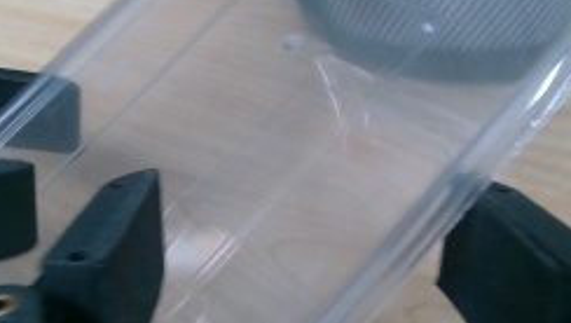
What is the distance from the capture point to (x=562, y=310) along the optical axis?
0.234 ft

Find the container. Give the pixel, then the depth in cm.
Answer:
[293,132], 21.1 cm

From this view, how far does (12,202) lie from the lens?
90 millimetres

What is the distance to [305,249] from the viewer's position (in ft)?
0.572

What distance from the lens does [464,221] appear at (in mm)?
94

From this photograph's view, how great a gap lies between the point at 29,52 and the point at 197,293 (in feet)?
0.700

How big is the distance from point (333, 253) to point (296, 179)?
0.119 ft

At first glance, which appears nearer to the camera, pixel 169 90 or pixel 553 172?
pixel 553 172

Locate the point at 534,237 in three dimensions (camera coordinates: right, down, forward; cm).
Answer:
(3.7, 1.2, 7.7)

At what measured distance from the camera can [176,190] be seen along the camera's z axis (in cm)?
20.6

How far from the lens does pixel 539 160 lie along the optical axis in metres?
0.176

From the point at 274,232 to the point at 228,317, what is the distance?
0.034m

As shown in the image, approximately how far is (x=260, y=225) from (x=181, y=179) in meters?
0.045

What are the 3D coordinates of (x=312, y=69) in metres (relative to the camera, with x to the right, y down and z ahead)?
(0.012, -0.041, 0.233)

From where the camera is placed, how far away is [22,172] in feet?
0.294

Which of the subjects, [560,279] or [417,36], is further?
[417,36]

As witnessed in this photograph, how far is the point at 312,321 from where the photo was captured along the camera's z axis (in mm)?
155

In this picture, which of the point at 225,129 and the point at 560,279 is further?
the point at 225,129
